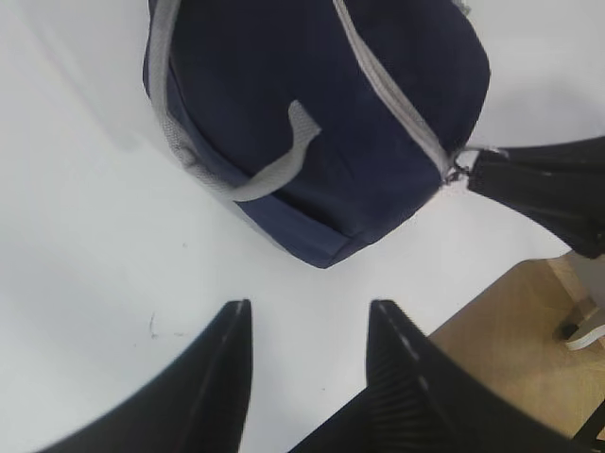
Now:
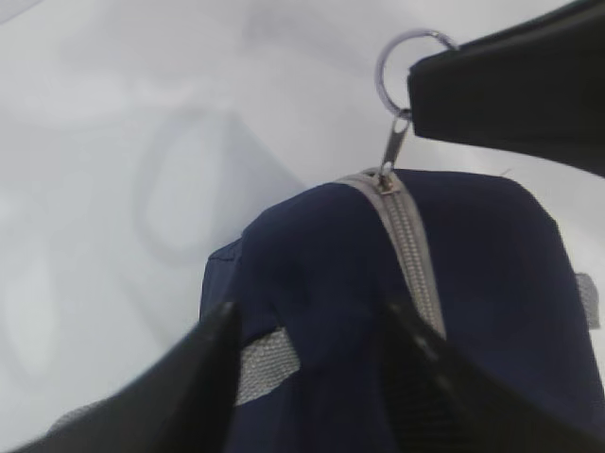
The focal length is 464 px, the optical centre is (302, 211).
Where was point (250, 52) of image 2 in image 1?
out of view
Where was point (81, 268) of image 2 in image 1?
[26, 108]
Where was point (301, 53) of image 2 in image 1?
out of view
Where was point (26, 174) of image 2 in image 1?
out of view
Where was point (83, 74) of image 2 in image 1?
out of view
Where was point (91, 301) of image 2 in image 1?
[31, 136]
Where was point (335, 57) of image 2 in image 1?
out of view
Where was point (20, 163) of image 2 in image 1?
out of view
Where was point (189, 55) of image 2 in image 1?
out of view
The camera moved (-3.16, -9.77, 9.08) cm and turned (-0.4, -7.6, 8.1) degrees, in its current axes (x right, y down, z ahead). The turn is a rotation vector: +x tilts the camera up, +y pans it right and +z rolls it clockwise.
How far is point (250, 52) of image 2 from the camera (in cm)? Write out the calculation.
Match in image 1: out of view, so can't triangulate
Estimated depth: about 37.3 cm
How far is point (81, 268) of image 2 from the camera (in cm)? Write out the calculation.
Match in image 1: (26, 108)
Lens distortion: small
With the camera's turn undone = (26, 108) rotated by (0.4, 7.6, -8.1) degrees = (92, 145)
Parallax in y = 145 - 268 = -123 px
Pixels from centre = 145 - 211 = -66 px
Depth = (focal length * move down - pixels from centre * move ahead) / parallax = (464 * (-9.77) - (-66) * 9.08) / (-123) = (-4533.28 - (-599.28)) / (-123) = -3934 / (-123) = 32.0 cm
